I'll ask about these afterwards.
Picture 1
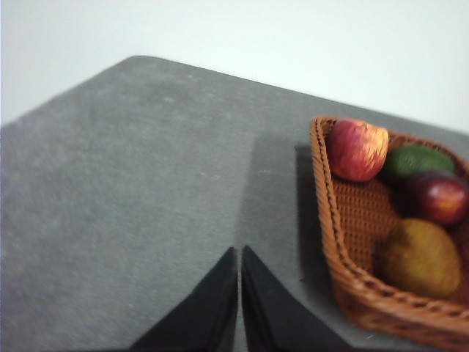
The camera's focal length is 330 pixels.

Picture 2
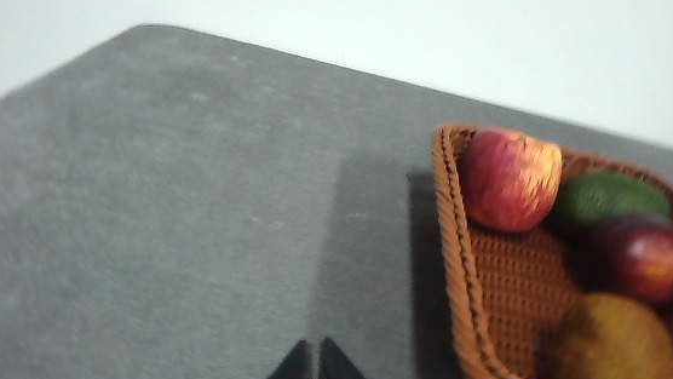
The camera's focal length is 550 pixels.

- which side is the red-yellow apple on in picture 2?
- Right.
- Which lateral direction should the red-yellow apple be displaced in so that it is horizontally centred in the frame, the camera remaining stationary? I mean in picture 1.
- Left.
